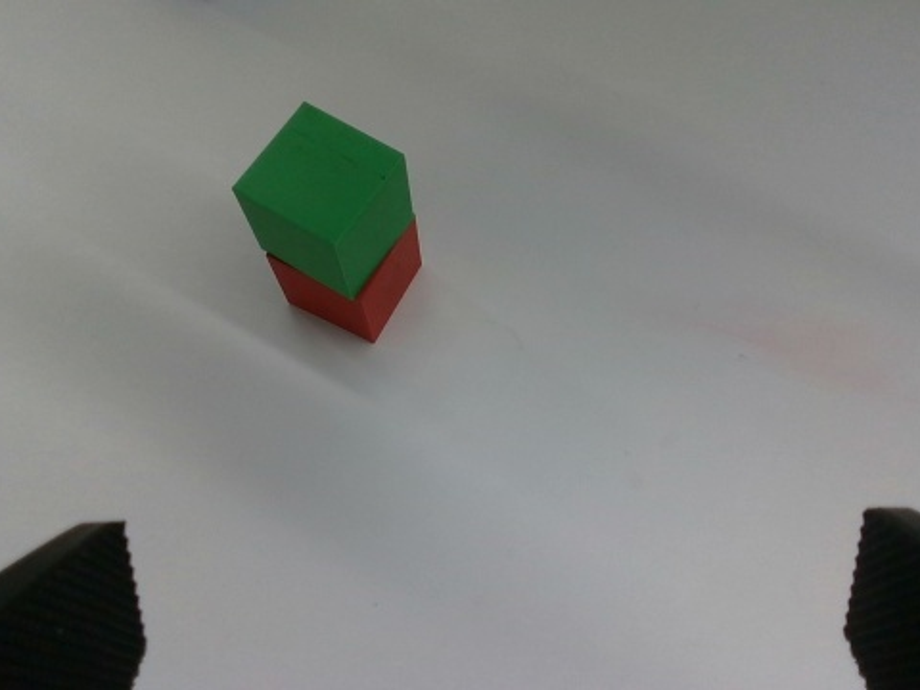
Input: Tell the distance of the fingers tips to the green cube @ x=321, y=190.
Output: 24.5 centimeters.
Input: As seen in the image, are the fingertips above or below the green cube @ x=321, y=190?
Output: Below.
